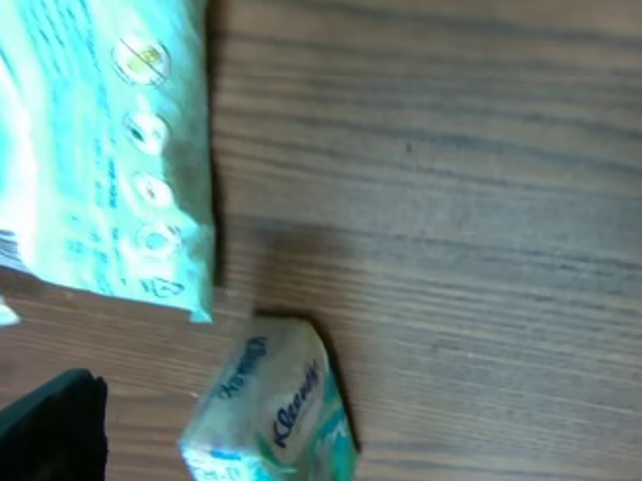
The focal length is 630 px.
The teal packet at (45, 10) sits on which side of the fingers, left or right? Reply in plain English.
That's left.
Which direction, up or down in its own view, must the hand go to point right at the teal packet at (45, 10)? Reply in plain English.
Up in the wrist-cam view.
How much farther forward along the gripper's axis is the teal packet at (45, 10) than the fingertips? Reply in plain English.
The teal packet at (45, 10) is 6.4 centimeters ahead.
